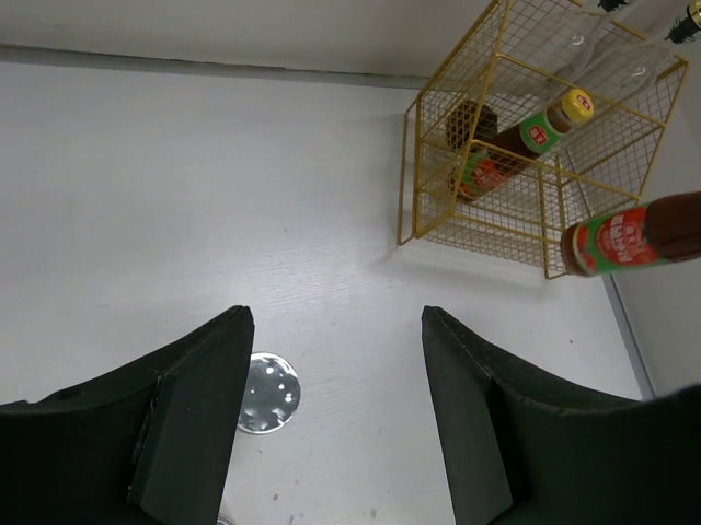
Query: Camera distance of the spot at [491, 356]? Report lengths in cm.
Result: ~9.6 cm.
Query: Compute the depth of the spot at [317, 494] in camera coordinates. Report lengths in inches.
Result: ~17.3 in.
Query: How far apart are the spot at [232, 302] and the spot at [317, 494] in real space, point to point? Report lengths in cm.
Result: ~22.0 cm.
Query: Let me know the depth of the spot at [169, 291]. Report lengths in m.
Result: ~0.442 m.
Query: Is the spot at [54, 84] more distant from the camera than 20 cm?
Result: Yes.
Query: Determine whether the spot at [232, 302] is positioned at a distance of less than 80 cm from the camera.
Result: Yes.
